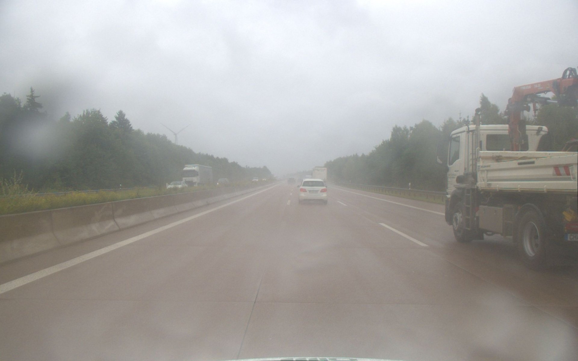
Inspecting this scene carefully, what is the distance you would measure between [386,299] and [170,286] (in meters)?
2.96

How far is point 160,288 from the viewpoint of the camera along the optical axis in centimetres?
681

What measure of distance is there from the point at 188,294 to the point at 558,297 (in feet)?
16.1

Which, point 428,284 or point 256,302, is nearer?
point 256,302

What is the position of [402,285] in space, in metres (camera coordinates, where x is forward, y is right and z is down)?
(7.17, 1.61, 1.53)

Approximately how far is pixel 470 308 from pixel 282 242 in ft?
20.9

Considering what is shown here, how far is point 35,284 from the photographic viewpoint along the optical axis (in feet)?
23.3

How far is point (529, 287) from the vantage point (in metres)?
7.22

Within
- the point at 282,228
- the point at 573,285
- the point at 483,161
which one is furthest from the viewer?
the point at 282,228

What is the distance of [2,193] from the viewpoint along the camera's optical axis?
30.2 ft

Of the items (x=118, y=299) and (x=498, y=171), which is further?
(x=498, y=171)

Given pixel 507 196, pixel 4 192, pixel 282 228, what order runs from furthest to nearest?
pixel 282 228 → pixel 507 196 → pixel 4 192

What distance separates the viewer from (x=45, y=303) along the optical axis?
5996 millimetres

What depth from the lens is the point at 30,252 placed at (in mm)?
9126

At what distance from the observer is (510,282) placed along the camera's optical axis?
7343mm

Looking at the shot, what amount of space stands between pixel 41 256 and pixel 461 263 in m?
7.95

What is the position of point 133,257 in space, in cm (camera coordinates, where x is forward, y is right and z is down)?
(946, -311, 148)

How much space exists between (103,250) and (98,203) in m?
2.85

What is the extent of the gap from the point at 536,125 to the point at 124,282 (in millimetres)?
7806

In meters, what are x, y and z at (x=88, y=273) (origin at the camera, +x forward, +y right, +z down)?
(7.68, -3.25, 1.45)

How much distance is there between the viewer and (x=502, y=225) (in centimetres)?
1004

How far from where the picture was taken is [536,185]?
848cm

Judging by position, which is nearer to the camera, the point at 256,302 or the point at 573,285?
the point at 256,302
